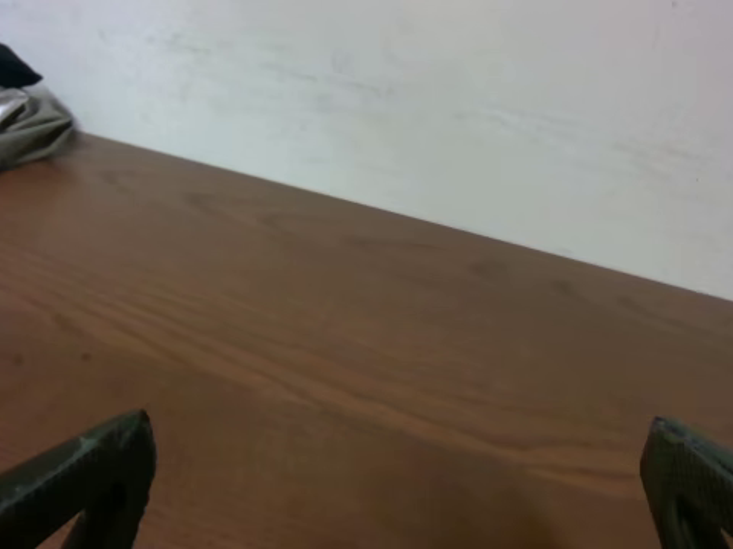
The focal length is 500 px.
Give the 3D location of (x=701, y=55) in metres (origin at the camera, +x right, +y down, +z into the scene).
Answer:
(0.323, -0.211, 0.451)

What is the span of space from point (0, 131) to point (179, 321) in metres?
0.345

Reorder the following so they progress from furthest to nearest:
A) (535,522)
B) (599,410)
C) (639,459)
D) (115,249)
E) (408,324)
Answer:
(115,249) → (408,324) → (599,410) → (639,459) → (535,522)

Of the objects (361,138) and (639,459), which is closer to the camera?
(639,459)

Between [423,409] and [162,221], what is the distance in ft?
1.096

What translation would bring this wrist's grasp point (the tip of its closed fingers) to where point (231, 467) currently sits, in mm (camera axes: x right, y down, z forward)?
(-81, 74, 187)

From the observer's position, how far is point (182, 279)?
0.431 meters

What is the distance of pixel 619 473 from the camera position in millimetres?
311

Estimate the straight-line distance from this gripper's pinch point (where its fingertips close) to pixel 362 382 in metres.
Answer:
0.264

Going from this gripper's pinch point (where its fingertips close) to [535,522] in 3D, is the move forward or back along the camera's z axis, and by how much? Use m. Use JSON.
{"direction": "forward", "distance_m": 0.179}

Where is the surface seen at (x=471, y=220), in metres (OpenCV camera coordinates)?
(0.127, -0.065, 0.592)

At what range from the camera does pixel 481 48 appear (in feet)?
1.657

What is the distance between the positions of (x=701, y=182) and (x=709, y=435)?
11.04 inches

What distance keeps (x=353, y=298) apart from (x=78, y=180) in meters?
0.354

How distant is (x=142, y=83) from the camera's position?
0.637m

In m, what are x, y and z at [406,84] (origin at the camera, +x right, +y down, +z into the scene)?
(0.046, -0.210, 0.544)

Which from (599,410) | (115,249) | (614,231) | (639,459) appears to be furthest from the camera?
(614,231)

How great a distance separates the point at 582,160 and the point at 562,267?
0.397ft

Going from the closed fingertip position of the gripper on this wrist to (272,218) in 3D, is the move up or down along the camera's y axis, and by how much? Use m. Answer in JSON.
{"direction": "up", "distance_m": 0.096}

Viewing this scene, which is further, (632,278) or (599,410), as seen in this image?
(632,278)

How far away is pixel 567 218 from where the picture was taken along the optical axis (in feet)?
1.827

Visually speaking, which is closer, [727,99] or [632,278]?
[727,99]

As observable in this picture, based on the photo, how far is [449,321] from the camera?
434 mm

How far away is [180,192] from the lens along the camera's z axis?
1.901ft

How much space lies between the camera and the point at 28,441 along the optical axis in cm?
28.0

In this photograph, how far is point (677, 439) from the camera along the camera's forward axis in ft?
0.265

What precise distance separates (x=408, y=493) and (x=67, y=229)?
0.394 m
